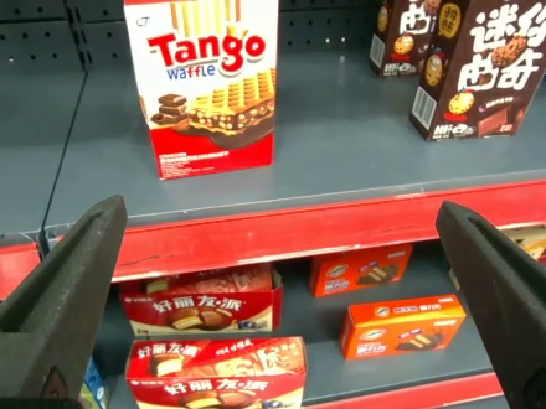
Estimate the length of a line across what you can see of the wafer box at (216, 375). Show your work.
Real span ≈ 22.1 cm
Edges: (125, 378), (305, 373)
Span in pixels = √((305 − 125)² + (378 − 373)²) = 180 px
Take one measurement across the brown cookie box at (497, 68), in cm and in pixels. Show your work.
Real span ≈ 9.5 cm
Edges: (429, 49), (539, 80)
Span in pixels = √((539 − 429)² + (80 − 49)²) = 114 px
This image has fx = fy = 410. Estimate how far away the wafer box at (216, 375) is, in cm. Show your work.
Depth = focal length × real span ÷ span in pixels = 410 × 22.1 ÷ 180 = 50.3 cm
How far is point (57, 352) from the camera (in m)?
0.076
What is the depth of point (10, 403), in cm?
6.1
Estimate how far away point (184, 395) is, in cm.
51.8
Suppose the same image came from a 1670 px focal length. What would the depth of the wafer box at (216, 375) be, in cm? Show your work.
Depth = focal length × real span ÷ span in pixels = 1670 × 22.1 ÷ 180 = 205.0 cm
